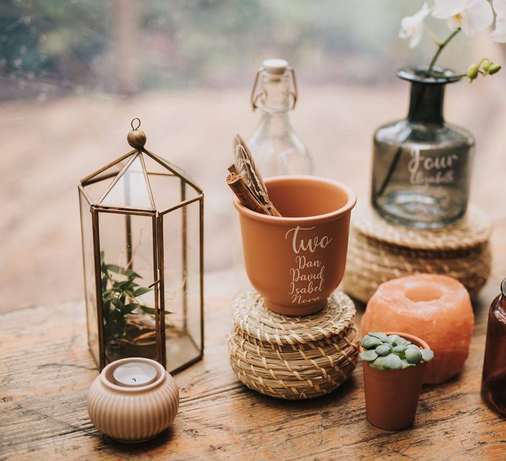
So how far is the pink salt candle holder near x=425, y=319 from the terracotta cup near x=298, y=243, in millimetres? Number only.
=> 154
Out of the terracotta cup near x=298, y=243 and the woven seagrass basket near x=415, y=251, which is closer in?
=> terracotta cup
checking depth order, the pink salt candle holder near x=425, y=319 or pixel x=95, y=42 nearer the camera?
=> pink salt candle holder near x=425, y=319
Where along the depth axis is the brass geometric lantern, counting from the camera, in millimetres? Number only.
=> 930
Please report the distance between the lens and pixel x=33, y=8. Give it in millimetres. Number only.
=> 1231
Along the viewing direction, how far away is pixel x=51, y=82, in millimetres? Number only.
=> 1307
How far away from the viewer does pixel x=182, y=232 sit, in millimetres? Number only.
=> 930
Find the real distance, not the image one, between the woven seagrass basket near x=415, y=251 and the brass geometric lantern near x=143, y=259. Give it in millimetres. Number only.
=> 305
